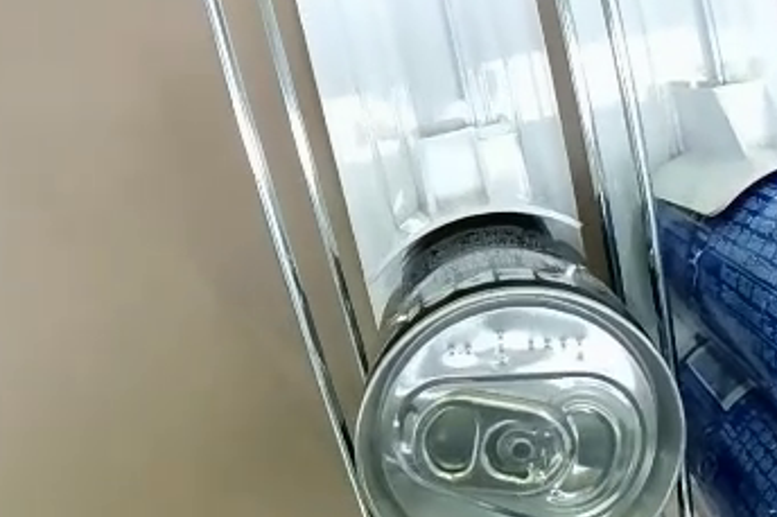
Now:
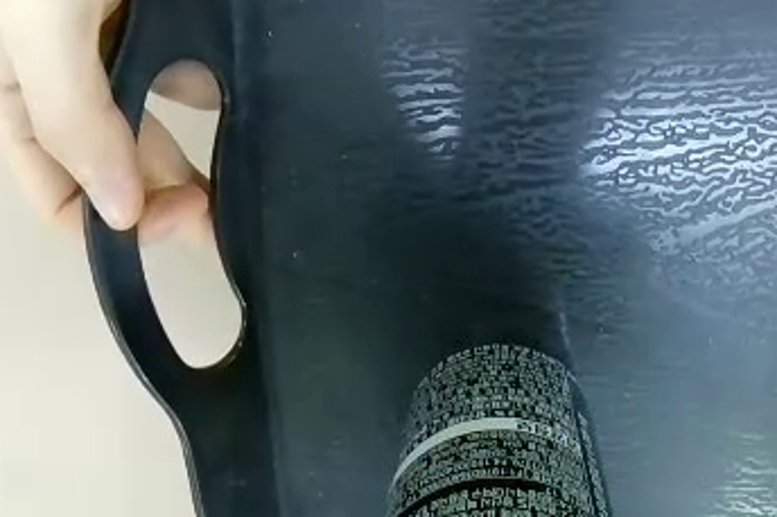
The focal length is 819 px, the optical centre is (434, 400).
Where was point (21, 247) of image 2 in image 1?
out of view
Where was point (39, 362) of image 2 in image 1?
out of view
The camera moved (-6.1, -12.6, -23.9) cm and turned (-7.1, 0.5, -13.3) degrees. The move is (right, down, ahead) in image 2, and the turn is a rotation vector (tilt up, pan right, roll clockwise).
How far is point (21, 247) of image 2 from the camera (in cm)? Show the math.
Same point in image 1: out of view, so can't triangulate
Estimated depth ≈ 42.3 cm
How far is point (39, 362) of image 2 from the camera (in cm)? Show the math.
Same point in image 1: out of view, so can't triangulate
Estimated depth ≈ 45.9 cm
